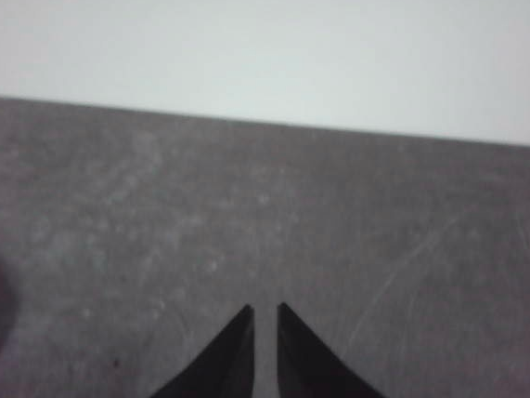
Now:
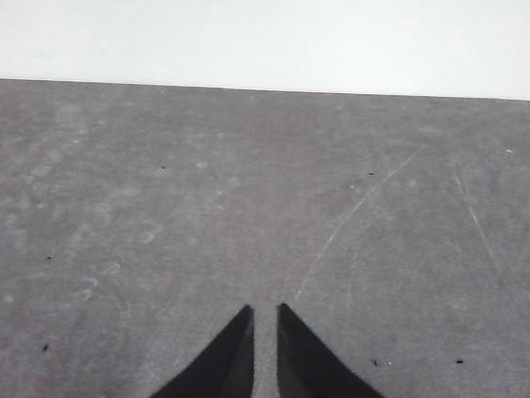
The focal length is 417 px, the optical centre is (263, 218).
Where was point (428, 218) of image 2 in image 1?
[489, 270]
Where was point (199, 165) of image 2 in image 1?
[261, 199]
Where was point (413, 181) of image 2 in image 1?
[474, 231]
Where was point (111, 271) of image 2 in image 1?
[177, 297]
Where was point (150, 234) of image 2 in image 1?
[214, 264]
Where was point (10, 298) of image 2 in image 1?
[88, 313]
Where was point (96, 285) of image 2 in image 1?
[163, 308]
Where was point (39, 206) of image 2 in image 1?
[116, 229]
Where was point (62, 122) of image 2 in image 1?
[139, 150]
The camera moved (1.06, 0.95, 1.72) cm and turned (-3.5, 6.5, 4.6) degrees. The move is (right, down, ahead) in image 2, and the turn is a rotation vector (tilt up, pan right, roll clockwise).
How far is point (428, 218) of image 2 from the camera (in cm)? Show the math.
In image 1: (489, 270)
Lens distortion: small
Without the rotation = (489, 270) rotated by (3.5, -6.5, -4.6) degrees = (433, 227)
Shift in y = 227 - 218 = 9 px, too small to triangulate
Depth by eye ≈ 39.4 cm
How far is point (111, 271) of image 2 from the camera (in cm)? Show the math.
In image 1: (177, 297)
Lens distortion: small
Without the rotation = (177, 297) rotated by (3.5, -6.5, -4.6) degrees = (133, 281)
Shift in x = 133 - 111 = 22 px
Pixels from centre = 133 - 263 = -130 px
Depth = (focal length · move right - pixels from centre · move ahead) / shift = (417 · 1.06 - (-130) · 1.72) / 22 = (442.02 - (-223.6)) / 22 = 665.62 / 22 = 30.3 cm
